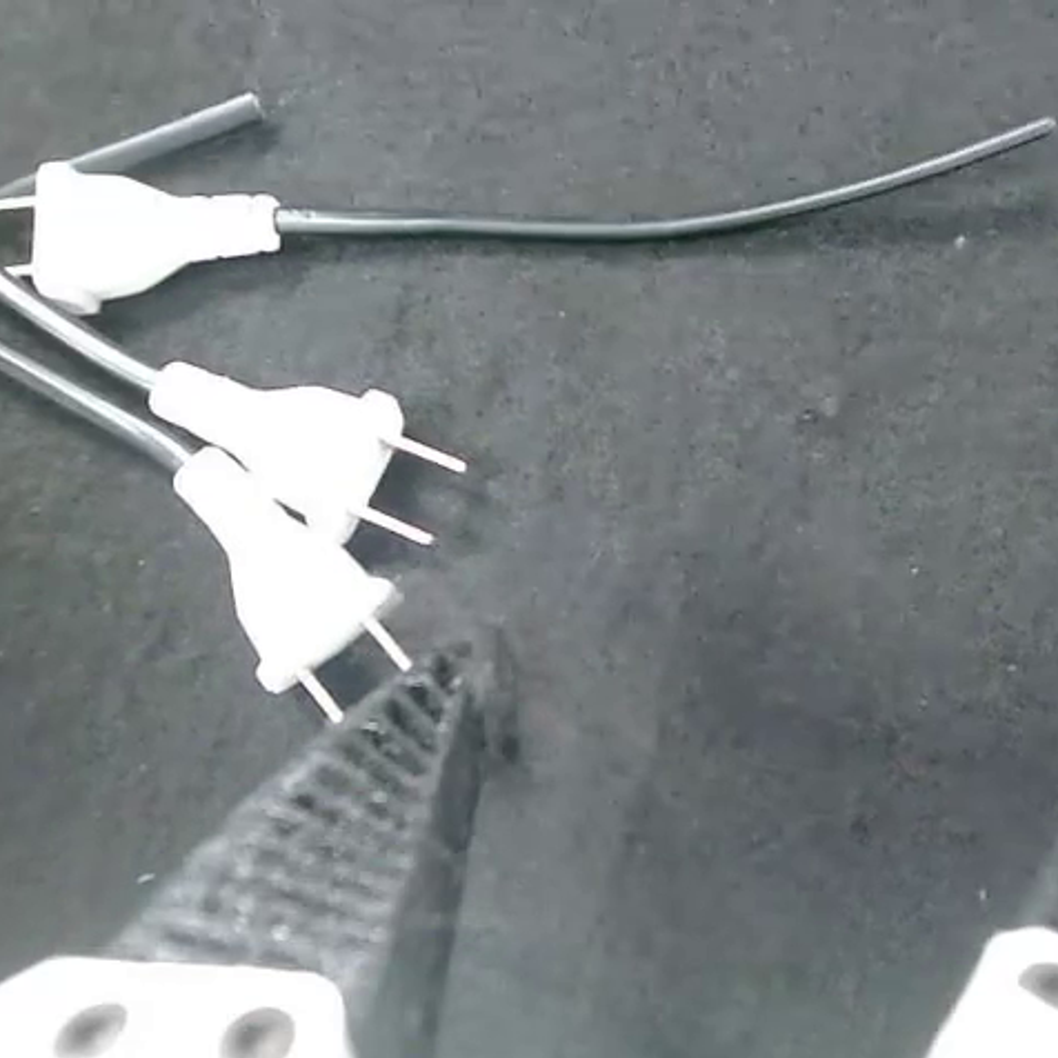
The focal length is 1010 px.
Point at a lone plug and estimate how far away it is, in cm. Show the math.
Location: (118, 234)
Opposite edges: (114, 298), (133, 182)
Apparent size = √((133 − 114)² + (298 − 182)²) = 118 px
Actual size ≈ 2.0 cm
Depth = focal length × actual size / apparent size = 1010 × 2.0 / 118 = 17.1 cm
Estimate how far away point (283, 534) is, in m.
0.156
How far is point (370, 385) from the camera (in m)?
0.171
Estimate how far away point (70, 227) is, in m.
0.166
